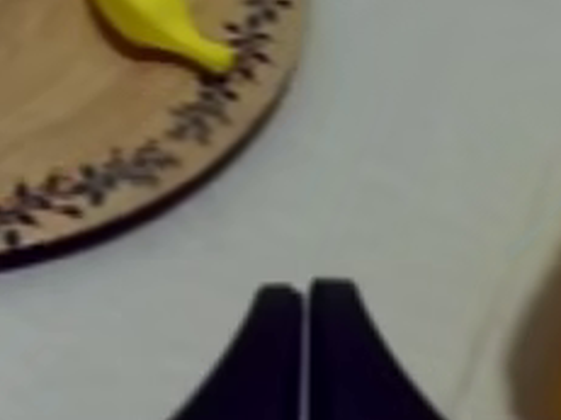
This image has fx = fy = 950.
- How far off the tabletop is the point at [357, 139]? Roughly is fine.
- 0 centimeters
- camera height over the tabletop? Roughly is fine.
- 26 centimeters
